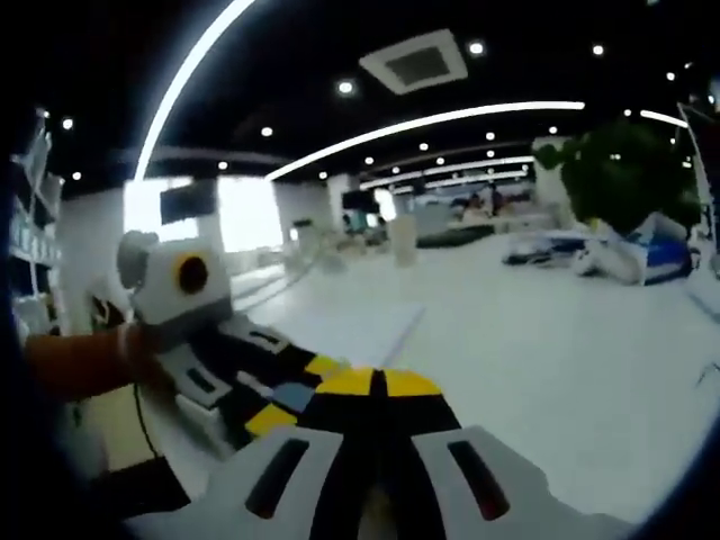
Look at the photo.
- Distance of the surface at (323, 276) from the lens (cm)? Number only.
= 65.7
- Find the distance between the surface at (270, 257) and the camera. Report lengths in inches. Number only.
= 177.6
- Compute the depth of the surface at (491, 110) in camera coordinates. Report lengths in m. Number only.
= 3.192
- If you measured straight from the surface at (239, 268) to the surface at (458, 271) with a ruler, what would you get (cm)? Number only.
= 445.1
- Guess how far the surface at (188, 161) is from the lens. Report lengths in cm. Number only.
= 318.5
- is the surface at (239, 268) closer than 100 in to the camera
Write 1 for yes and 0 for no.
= 0
